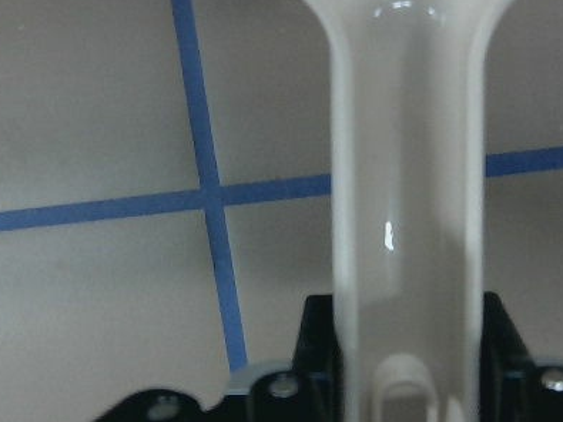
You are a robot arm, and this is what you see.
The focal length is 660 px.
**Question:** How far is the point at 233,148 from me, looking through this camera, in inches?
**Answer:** Somewhere near 12.8 inches.

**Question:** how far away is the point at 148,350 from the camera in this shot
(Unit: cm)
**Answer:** About 33.8 centimeters from the camera.

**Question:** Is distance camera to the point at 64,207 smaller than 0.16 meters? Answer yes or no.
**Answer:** No

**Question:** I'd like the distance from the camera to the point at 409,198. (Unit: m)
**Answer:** Maybe 0.149 meters.

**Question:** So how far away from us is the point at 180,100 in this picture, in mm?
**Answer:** 330 millimeters or so.

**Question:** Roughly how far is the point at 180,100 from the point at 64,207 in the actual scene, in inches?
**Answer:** Close to 3.2 inches.

